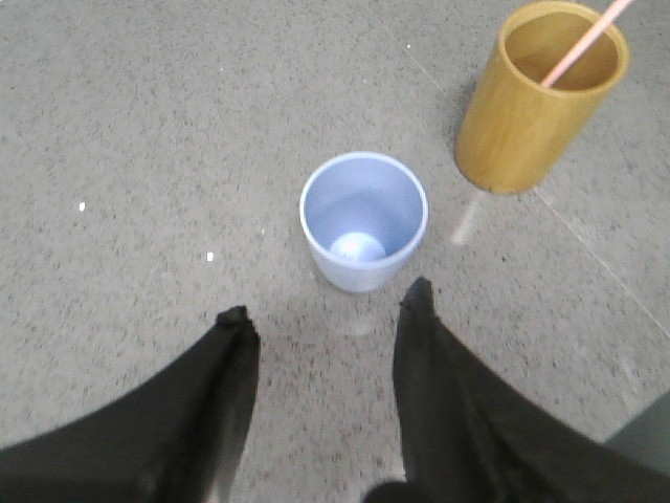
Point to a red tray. no red tray visible
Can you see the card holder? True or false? false
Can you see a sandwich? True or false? false
